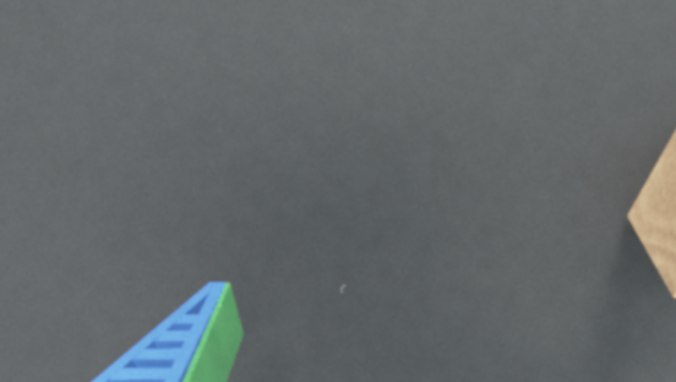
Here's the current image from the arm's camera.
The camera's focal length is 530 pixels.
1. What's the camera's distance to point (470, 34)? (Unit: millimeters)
~112 mm
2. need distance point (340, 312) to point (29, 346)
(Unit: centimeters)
~9.5 cm
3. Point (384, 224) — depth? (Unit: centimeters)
~14.5 cm
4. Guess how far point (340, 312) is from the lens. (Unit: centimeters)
~16.7 cm
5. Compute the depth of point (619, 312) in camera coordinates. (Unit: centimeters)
~15.6 cm
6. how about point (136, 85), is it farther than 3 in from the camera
Yes
